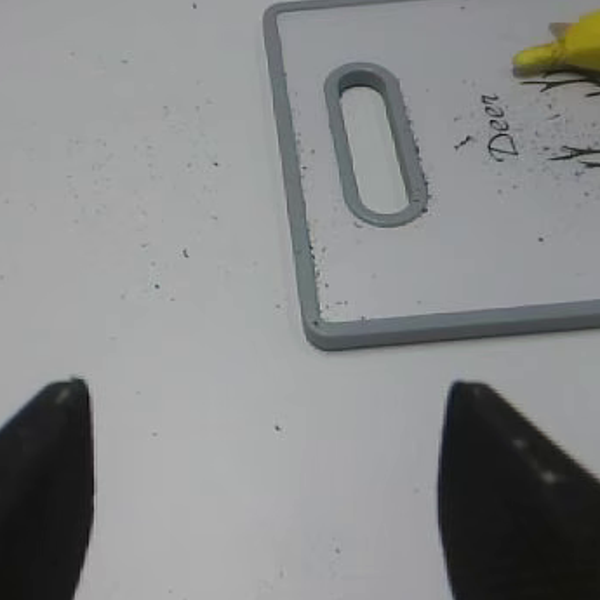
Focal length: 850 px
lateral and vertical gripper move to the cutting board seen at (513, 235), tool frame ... 12 centimetres to the right and 7 centimetres down
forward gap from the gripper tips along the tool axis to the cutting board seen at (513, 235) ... 27 centimetres
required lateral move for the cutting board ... Right
